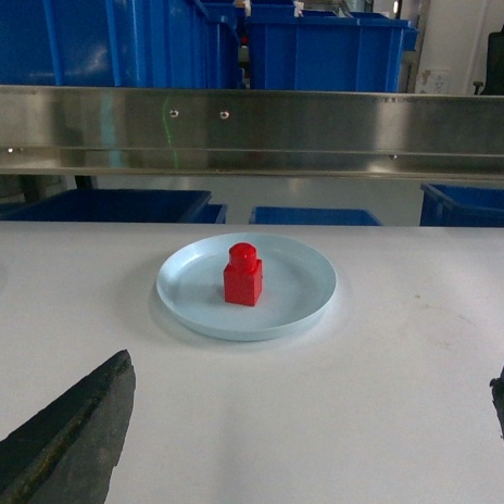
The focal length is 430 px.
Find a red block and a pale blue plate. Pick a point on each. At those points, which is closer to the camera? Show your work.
Red block: pixel (242, 274), depth ≈ 41.5 cm
Pale blue plate: pixel (298, 274), depth ≈ 48.4 cm
Comparison: 41.5 < 48.4
Closer to the camera: red block
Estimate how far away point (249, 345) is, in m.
0.39
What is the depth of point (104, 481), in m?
0.09
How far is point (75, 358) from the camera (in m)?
0.37
